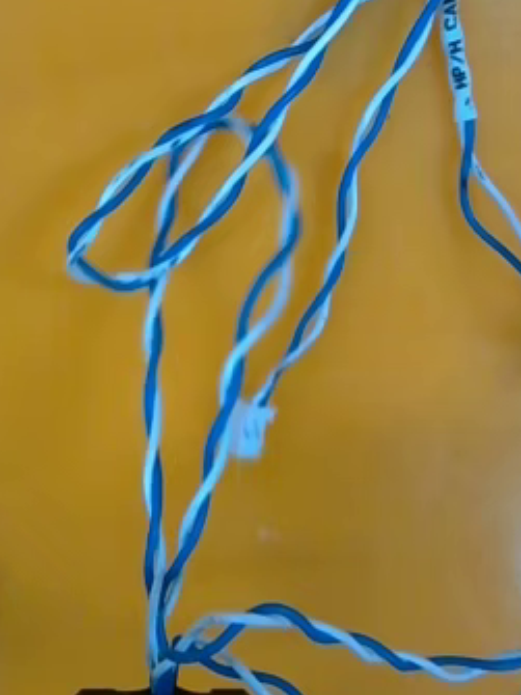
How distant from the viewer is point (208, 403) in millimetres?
124

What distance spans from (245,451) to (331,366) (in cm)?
1.9

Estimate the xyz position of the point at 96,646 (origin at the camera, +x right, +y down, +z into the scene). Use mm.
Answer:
(-27, 50, 136)

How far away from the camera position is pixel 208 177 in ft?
0.369

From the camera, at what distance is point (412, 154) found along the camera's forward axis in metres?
0.116

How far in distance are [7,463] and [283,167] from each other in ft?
0.198

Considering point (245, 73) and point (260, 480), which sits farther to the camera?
point (260, 480)

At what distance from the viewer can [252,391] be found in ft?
0.409

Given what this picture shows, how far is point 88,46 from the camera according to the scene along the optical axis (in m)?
0.104

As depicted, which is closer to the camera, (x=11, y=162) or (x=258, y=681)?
(x=11, y=162)

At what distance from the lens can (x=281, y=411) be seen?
4.99 inches

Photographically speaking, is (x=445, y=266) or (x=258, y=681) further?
(x=258, y=681)

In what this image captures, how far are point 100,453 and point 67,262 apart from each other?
3.0 cm

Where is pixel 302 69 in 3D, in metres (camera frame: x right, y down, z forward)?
(0.005, -0.037, 0.110)

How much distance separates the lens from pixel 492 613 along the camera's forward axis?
14.7cm

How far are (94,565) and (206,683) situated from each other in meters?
0.030

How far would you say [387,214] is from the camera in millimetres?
119

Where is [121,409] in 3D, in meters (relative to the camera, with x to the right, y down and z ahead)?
(-0.021, 0.009, 0.122)

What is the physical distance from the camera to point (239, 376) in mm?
124

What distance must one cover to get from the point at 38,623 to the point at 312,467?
0.052 meters
